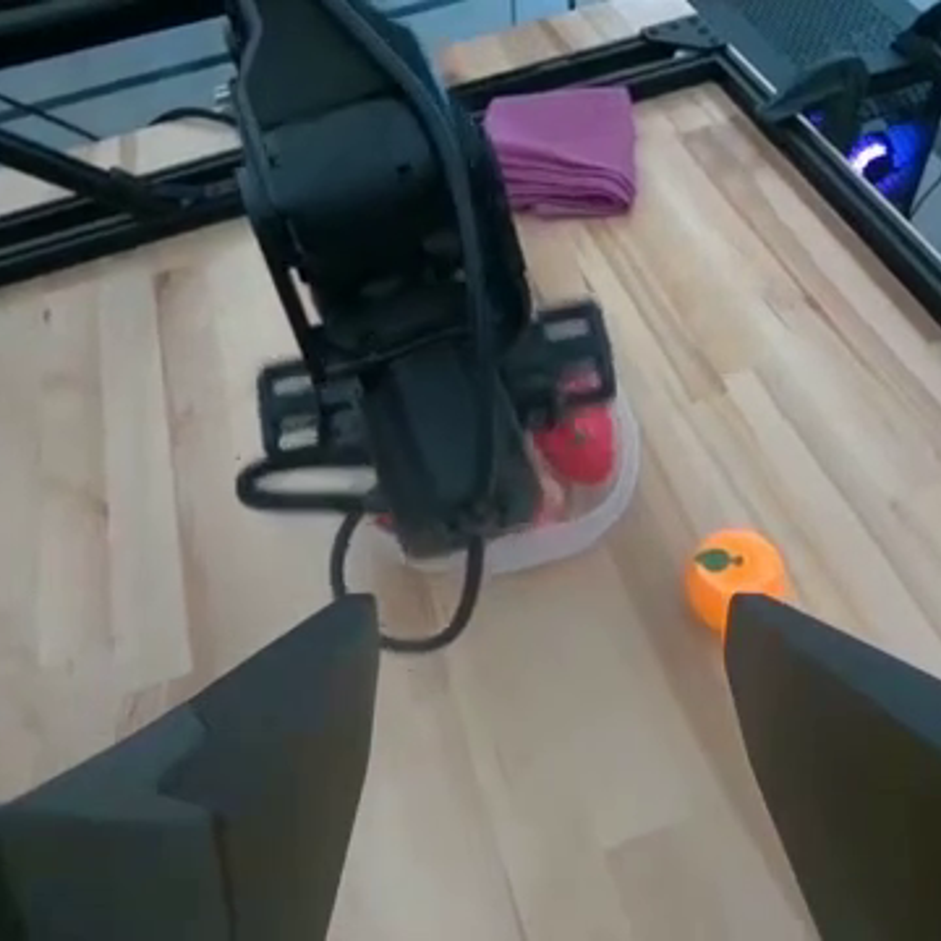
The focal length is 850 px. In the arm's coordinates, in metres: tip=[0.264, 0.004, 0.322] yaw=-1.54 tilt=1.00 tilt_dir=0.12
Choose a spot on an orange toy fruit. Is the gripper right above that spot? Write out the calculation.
Orange toy fruit: pixel (738, 565)
Going straight down, the gripper lands: below the image
Gap right in the image ≈ 0.078 m
Gap up in the image ≈ 0.172 m
Image right, in the arm's axes = (cos(yaw), sin(yaw)) = (cos(-1.54), sin(-1.54)) = (0.031, -1.000)
Image up, in the arm's axes = (-sin(yaw), cos(yaw)) = (1.000, 0.031)
Move = gap right * image right + gap up * image up = 0.078 * (0.031, -1.000) + 0.172 * (1.000, 0.031) = (0.174, -0.073) m
Goal = tip + move = (0.264, 0.004) + (0.174, -0.073) = (0.438, -0.069) m
Distance to move = sqrt(0.174^2 + (-0.073)^2) = 0.189 m
Lined up (within 0.02 m)? 0.189 >= 0.02, so no
